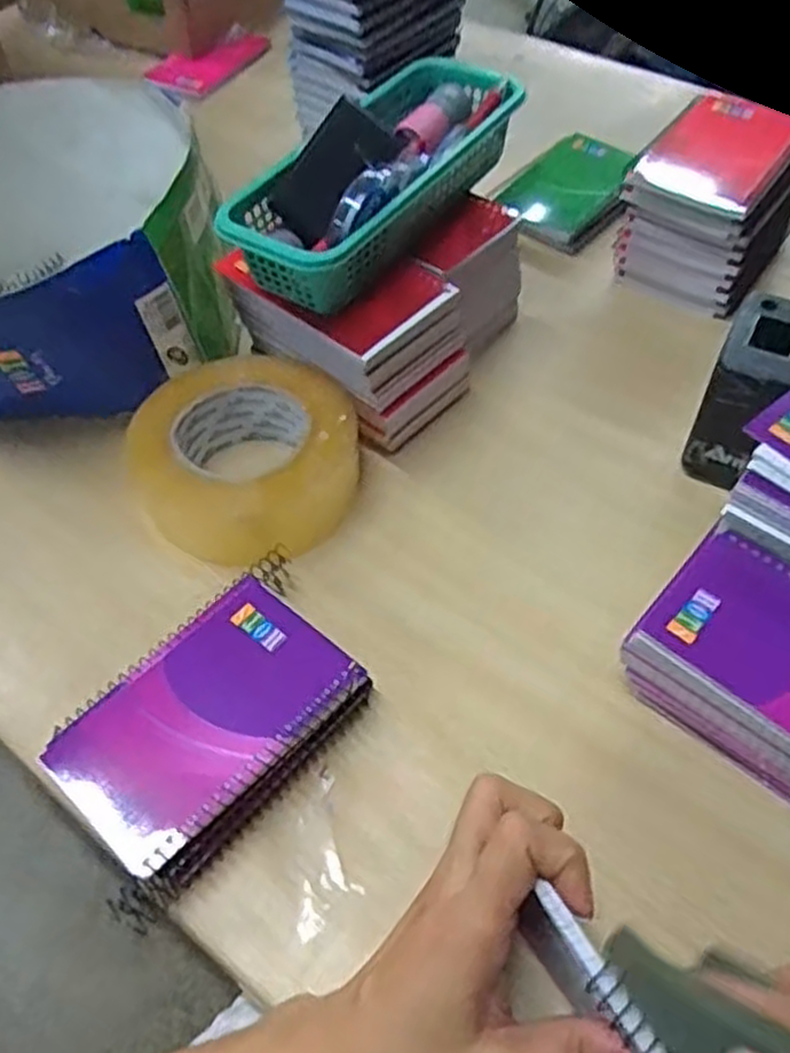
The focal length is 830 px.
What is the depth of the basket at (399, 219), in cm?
50.7
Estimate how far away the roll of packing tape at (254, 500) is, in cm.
50.3
